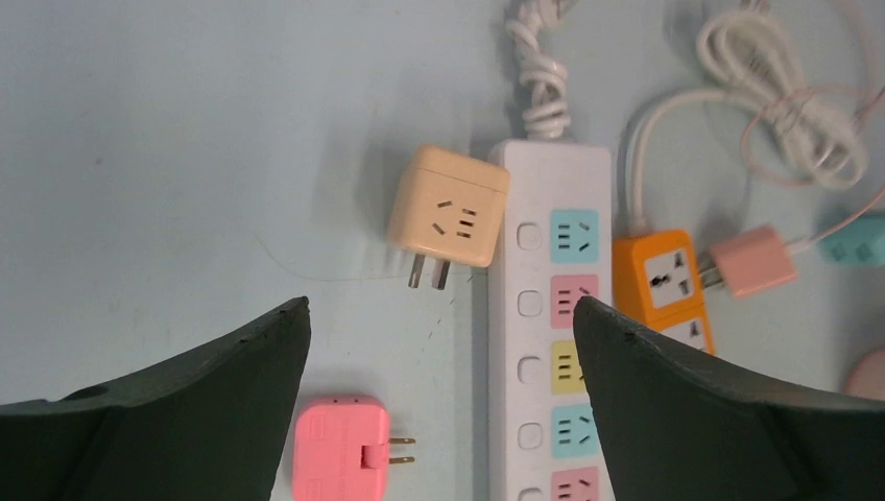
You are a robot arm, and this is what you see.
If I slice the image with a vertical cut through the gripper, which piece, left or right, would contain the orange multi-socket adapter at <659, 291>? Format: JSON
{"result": "right"}
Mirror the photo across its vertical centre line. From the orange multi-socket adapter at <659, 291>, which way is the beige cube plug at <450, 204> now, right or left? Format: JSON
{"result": "right"}
